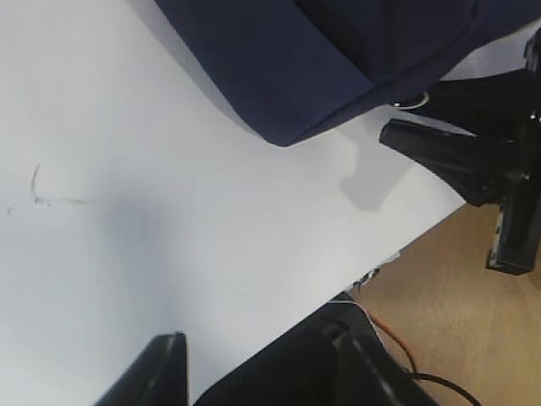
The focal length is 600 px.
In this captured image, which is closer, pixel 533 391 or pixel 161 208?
pixel 161 208

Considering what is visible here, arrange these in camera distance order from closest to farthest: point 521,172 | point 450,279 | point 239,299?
point 521,172 < point 239,299 < point 450,279

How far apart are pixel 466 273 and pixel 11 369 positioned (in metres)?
1.083

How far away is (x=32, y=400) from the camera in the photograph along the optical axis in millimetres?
329

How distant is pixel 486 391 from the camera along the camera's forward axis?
1.275m

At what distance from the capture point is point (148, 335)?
34.9cm

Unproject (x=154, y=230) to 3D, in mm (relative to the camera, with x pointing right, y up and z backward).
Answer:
(-68, -16, -349)

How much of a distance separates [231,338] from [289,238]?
2.81 inches

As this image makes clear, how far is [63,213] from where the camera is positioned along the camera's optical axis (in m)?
0.333

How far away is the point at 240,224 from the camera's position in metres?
0.366

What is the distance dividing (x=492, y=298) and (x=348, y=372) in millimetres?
1270

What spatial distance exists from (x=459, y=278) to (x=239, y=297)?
0.981m

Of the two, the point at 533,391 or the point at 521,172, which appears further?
the point at 533,391

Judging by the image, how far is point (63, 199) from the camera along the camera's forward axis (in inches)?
13.11

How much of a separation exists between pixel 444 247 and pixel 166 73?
997mm

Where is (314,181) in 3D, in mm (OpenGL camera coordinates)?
(27, 14, -381)

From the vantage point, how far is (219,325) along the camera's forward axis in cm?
36.3

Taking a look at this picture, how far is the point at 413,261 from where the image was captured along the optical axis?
121.8cm

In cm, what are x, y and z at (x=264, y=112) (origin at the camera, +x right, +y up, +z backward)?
(-0.3, 4.9, -33.0)

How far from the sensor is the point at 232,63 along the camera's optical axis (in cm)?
32.1

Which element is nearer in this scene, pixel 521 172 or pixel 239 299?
pixel 521 172

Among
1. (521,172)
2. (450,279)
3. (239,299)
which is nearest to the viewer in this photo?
(521,172)

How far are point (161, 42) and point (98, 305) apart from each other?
155 mm
